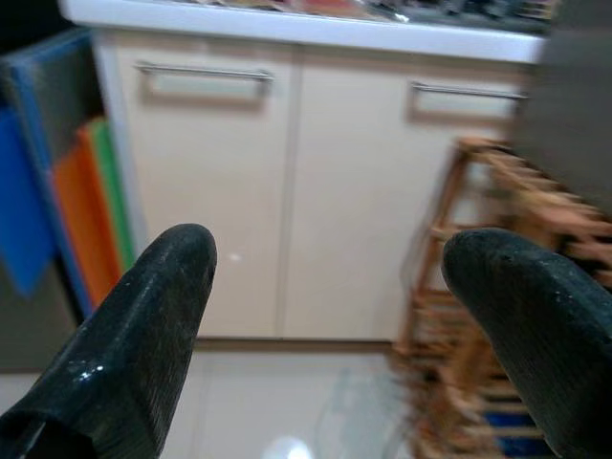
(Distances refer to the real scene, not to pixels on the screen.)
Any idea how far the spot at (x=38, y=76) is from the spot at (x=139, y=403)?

66.5 centimeters

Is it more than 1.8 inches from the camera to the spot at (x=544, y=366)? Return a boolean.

true

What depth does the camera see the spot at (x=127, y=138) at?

65.3 centimeters

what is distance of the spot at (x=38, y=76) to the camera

56.3 centimeters

